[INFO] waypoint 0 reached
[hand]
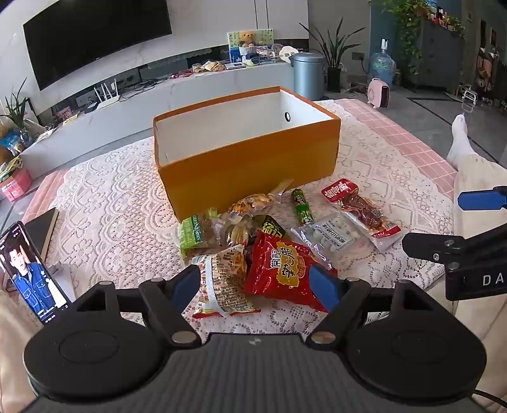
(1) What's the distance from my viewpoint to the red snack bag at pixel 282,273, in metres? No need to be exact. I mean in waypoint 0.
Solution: Roughly 0.24 meters.
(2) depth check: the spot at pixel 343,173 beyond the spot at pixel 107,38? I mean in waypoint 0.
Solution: No.
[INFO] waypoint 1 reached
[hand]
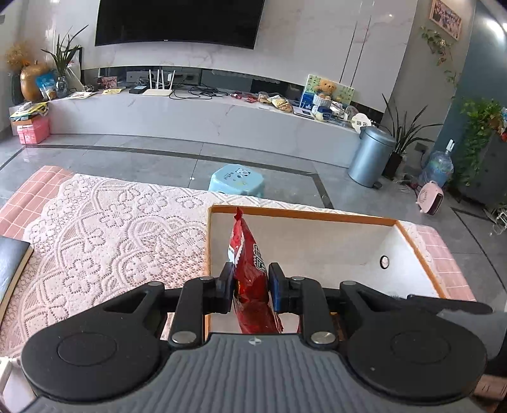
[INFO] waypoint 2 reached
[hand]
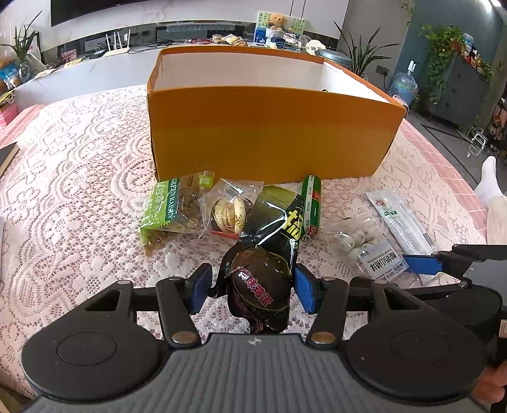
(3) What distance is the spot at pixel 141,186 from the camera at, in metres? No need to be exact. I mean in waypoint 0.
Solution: Roughly 0.45 meters.
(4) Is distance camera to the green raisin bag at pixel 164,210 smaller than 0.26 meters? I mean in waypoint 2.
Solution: Yes.
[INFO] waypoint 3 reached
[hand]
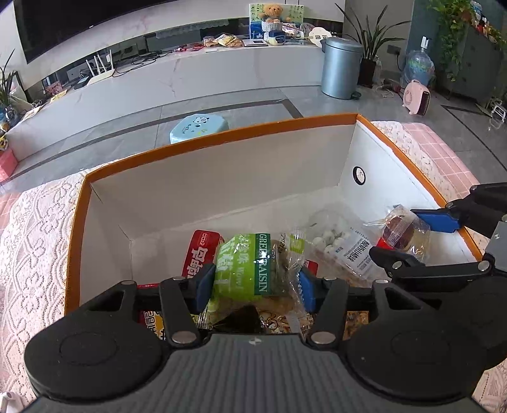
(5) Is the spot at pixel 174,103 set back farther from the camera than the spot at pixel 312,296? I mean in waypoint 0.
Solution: Yes.
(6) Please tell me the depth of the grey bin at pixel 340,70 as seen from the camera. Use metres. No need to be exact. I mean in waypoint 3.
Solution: Roughly 1.20 meters.
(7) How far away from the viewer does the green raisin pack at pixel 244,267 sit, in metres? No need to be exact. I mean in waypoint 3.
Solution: Roughly 0.13 meters.
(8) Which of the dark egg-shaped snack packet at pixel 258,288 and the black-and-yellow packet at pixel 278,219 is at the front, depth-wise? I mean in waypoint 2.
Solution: The dark egg-shaped snack packet.
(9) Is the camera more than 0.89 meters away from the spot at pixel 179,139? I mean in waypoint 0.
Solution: No.
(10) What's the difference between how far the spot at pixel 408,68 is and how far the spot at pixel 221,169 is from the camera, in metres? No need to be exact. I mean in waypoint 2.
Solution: Roughly 1.43 meters.
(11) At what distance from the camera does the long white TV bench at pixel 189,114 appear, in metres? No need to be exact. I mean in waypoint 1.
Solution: Roughly 1.41 meters.
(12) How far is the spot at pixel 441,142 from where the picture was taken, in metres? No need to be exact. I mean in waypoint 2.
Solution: Roughly 1.66 meters.
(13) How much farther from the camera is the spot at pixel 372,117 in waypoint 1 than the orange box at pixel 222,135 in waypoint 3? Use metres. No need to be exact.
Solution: 1.49 meters.
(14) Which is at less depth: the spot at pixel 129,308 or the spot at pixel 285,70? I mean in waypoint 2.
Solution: The spot at pixel 129,308.
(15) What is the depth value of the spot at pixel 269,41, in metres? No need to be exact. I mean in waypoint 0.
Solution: Roughly 1.59 meters.
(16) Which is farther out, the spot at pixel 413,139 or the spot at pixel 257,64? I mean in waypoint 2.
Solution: The spot at pixel 413,139.
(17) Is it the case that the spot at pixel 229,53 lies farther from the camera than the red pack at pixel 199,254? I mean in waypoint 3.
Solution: Yes.
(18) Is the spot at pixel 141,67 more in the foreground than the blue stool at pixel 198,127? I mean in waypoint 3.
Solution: No.
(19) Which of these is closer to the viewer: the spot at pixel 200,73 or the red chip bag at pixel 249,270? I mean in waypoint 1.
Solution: The red chip bag at pixel 249,270.
